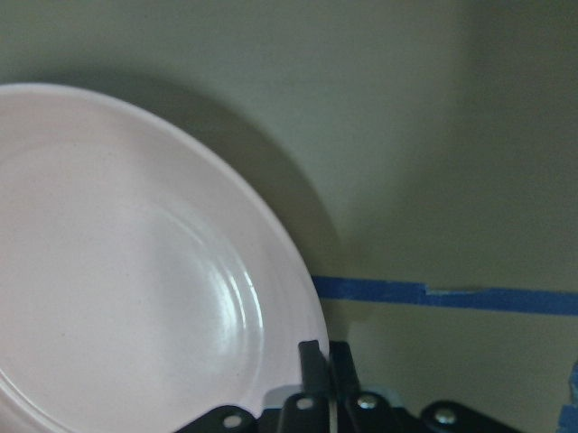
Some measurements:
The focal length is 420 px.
- Could you check if pixel (343,42) is closer to the camera than 30 centimetres? (yes/no)
- yes
- How far is pixel (344,218) from where the picture was taken? Reply in plain English.
- Looks like 16.0 centimetres.
- Please compute the straight-line distance between pixel (131,153) and pixel (343,42). Reply in plain English.
- Around 8.3 centimetres.
- distance from camera to pixel (131,153)? Reply in plain English.
- 14.9 centimetres, roughly.
